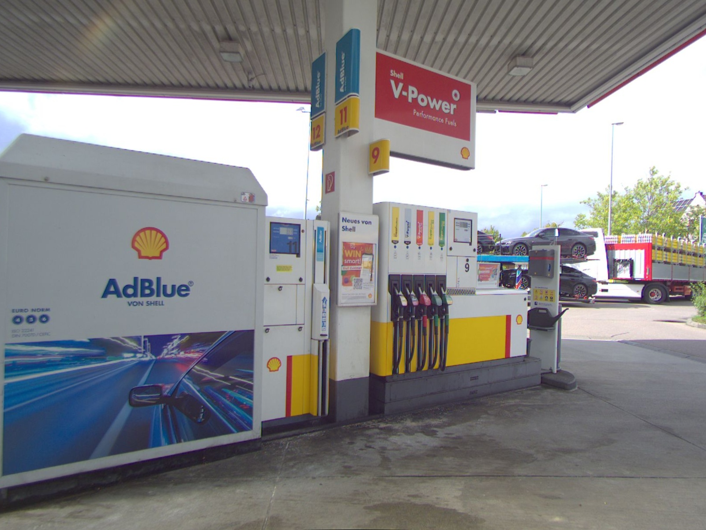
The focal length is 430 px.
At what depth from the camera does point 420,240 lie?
15.4ft

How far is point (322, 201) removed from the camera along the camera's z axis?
4.34m

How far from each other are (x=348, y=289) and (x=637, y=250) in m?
23.8

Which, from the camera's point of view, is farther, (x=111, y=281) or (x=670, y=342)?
(x=670, y=342)

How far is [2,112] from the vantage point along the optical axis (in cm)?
267

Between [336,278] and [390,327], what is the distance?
82 centimetres

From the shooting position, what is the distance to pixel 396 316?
444cm

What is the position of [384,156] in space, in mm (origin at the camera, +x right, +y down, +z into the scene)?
(310, -1027, 4276)

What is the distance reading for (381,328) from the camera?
439 cm

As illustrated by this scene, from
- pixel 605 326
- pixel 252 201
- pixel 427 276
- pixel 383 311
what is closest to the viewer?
pixel 252 201

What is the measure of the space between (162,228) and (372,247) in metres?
1.98

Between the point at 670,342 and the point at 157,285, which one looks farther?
the point at 670,342

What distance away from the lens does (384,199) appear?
443 centimetres

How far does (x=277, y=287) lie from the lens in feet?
12.6

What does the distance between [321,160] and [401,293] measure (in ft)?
5.06

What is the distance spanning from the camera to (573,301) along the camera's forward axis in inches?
849

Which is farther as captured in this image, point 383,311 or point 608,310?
point 608,310

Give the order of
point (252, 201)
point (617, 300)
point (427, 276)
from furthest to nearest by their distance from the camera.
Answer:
1. point (617, 300)
2. point (427, 276)
3. point (252, 201)

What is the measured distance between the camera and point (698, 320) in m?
13.8

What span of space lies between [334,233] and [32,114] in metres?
2.37

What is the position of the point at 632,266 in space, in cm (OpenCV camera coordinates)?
(1486, 10, 2282)

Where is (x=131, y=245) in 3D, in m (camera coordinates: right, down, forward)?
(-1.57, -0.13, 3.10)

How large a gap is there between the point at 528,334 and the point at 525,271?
3.06ft
